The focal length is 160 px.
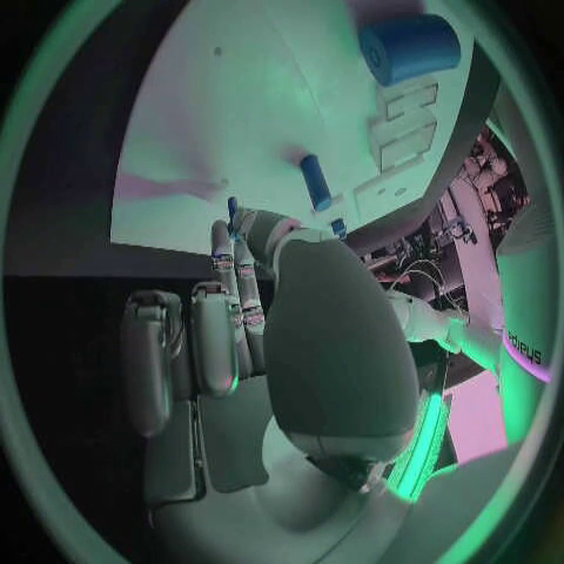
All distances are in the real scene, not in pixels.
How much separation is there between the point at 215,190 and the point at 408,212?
17.65 inches

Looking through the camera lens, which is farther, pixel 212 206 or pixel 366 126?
pixel 212 206

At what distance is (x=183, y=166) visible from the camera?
99 millimetres

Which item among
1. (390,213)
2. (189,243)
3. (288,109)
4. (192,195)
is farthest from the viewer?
(390,213)

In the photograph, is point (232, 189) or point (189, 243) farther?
point (189, 243)

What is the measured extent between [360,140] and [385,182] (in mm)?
92

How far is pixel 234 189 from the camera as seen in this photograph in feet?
0.47

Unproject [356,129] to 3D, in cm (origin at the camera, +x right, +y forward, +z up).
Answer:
(7.0, 10.6, 10.8)

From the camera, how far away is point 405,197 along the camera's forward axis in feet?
0.77

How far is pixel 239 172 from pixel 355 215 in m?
0.22

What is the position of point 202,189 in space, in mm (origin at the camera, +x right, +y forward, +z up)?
(-70, 128, 68)

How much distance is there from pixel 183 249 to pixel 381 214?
1.236ft

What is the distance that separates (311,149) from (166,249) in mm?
217

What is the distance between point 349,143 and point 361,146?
0.63 inches

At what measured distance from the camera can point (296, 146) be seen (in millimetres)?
116

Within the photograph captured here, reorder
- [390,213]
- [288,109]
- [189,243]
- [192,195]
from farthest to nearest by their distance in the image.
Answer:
[390,213] > [189,243] > [192,195] > [288,109]

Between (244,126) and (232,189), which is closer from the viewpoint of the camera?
(244,126)

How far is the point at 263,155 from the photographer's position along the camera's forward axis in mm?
117

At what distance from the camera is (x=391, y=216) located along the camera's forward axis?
319mm

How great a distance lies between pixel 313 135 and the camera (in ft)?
0.36

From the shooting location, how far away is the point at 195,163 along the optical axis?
0.10 metres

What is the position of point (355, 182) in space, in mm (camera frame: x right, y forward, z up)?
(101, 177, 103)

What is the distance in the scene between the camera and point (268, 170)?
0.13 m
